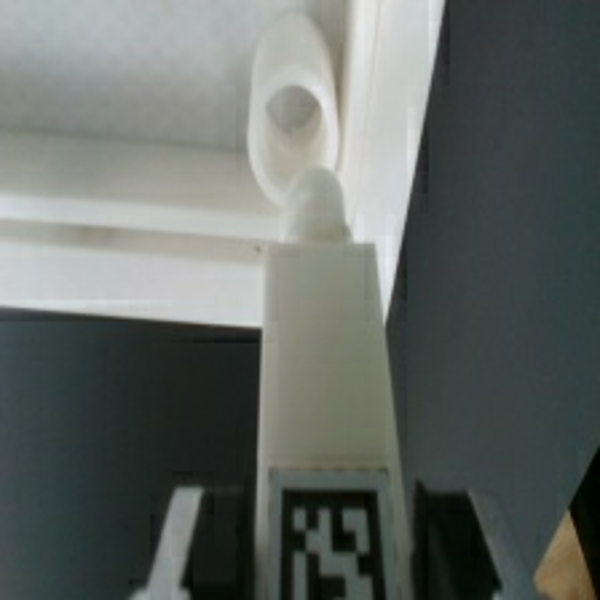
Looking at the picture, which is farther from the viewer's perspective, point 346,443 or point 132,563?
point 132,563

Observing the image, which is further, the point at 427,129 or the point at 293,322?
the point at 427,129

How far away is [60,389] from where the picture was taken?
0.241 meters

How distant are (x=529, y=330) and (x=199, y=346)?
18.3cm

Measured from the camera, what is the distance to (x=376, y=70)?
0.470 feet

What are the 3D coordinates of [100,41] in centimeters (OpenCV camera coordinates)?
(-7.8, -5.5, 16.2)

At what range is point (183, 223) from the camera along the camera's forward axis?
0.542ft

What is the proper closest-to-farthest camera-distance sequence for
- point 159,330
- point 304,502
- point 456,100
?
point 304,502 → point 456,100 → point 159,330

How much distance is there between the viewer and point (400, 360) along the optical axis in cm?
24.2

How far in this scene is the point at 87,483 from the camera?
274 millimetres

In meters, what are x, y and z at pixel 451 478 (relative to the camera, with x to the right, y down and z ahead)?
(0.099, 0.070, 0.287)

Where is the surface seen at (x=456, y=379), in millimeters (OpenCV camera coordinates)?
(90, 28, 250)

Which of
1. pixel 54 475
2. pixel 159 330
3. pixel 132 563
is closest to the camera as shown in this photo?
pixel 159 330

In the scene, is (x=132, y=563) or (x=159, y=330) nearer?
(x=159, y=330)

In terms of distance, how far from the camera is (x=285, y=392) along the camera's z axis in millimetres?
80

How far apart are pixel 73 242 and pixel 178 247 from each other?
0.041 metres

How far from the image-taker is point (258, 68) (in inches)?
6.10

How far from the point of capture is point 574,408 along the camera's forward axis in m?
0.264

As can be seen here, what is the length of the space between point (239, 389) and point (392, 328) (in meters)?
0.090

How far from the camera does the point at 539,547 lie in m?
0.328

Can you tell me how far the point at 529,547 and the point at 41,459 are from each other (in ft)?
1.135

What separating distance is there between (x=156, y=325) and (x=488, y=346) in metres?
0.184
